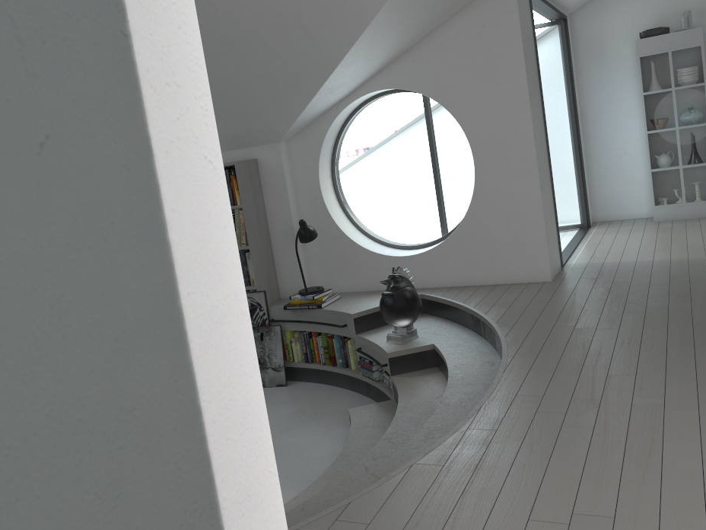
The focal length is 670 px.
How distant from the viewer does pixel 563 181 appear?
2878 cm

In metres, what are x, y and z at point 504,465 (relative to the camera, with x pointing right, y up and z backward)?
(0.58, -0.77, -2.66)

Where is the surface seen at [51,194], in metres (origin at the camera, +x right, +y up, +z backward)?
(-0.36, 0.08, -0.79)

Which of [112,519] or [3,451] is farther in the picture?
[112,519]

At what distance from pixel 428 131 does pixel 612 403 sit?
20941 millimetres

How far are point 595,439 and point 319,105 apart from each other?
3824 millimetres

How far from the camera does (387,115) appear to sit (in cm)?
3713

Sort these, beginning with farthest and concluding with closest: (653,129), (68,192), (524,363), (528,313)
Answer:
(653,129) > (528,313) > (524,363) > (68,192)

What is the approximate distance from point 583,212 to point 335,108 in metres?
3.40

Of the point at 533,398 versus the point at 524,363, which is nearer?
the point at 533,398

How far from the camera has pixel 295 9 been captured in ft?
14.6

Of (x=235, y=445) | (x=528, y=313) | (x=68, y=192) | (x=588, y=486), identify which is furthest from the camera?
(x=528, y=313)

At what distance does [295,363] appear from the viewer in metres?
6.17

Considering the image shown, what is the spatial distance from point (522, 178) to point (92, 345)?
4.96 m

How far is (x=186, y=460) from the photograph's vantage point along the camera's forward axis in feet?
3.19

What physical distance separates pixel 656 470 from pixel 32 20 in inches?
96.2

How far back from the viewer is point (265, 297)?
6148 millimetres

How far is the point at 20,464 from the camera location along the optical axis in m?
0.73

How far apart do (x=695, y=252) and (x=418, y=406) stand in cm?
305

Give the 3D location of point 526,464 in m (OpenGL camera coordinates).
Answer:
(0.66, -0.76, -2.64)

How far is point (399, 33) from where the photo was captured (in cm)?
506

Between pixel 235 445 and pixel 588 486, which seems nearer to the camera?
pixel 235 445

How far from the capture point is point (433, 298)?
18.5 feet
